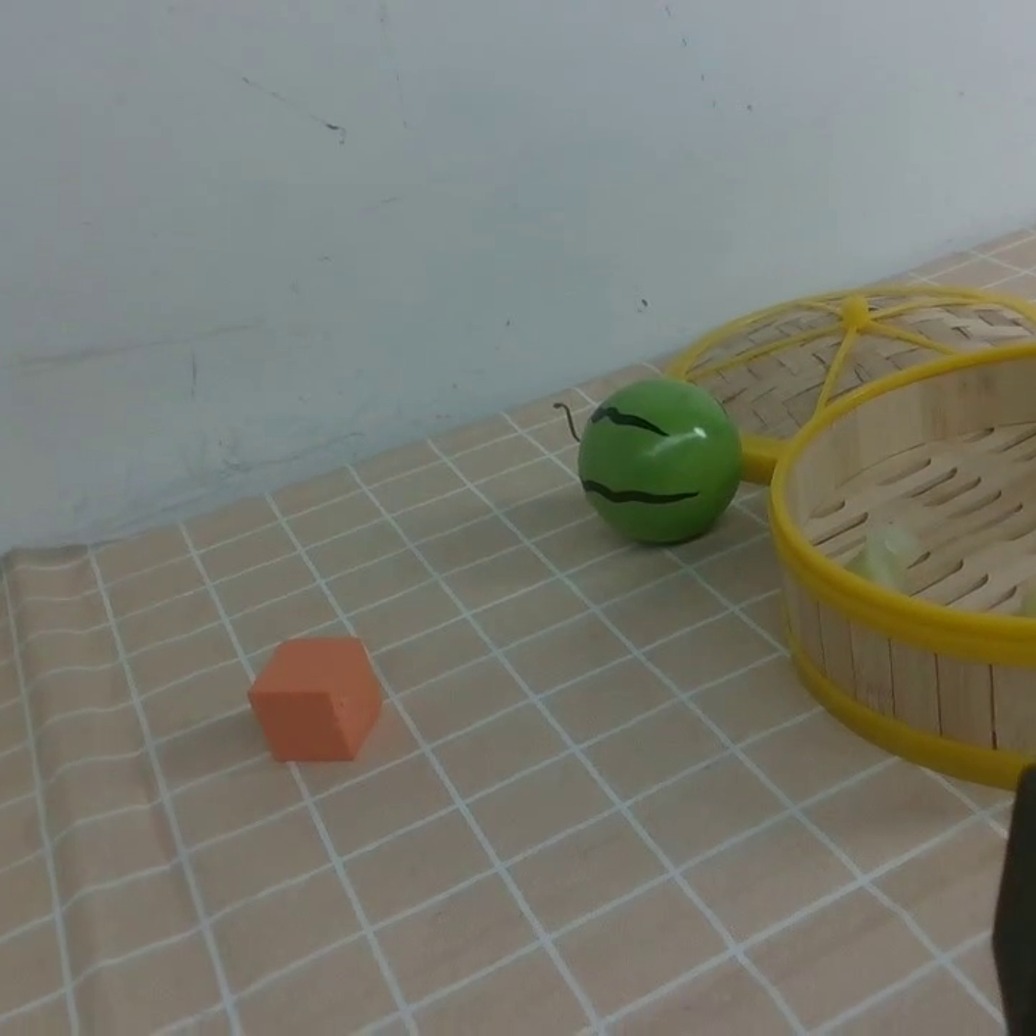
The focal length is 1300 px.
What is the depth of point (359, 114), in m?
0.687
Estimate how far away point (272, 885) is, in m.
0.461
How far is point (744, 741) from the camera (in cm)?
48.0
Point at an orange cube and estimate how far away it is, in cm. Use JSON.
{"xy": [315, 695], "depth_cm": 49.6}
